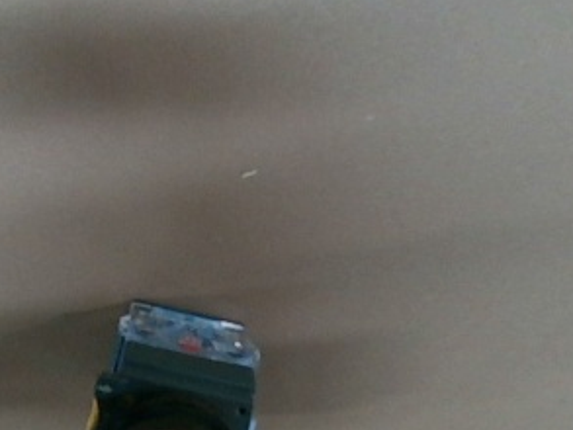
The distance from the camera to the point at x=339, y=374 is 22 centimeters.
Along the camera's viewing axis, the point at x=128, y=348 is 18 centimeters out.
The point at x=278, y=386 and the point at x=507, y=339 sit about 6 centimeters from each other.
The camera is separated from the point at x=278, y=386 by 22 centimeters.
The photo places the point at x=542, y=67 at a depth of 20 centimeters.
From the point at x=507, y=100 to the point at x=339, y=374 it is 9 centimeters.
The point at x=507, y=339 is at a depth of 22 centimeters.
